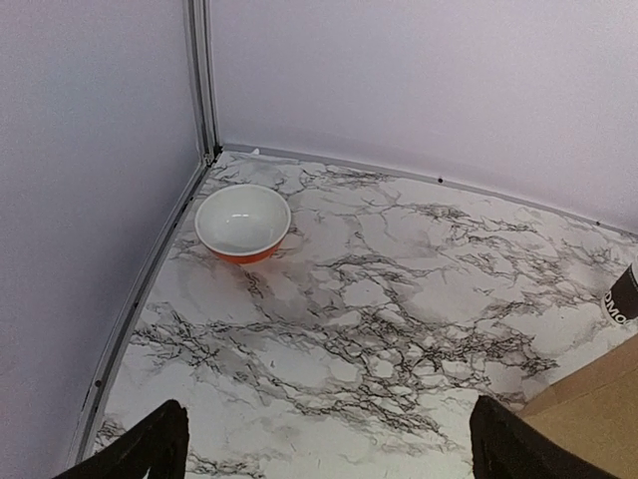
In this picture, how far from the camera is the surface at (285, 277)? In inches, please. Tell me briefly.
Estimated at 16.4 inches.
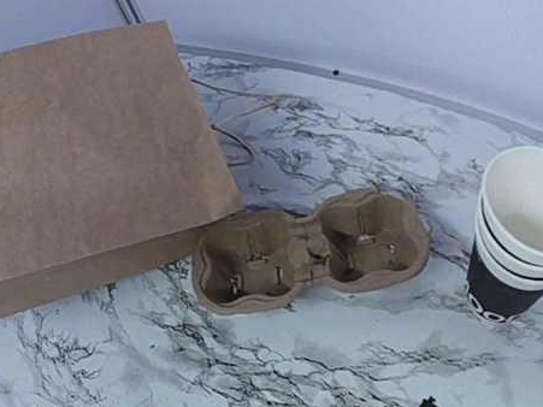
In this picture, how far from the camera is the surface at (130, 207)? In inches, please. Tell me briefly.
Estimated at 13.0 inches.
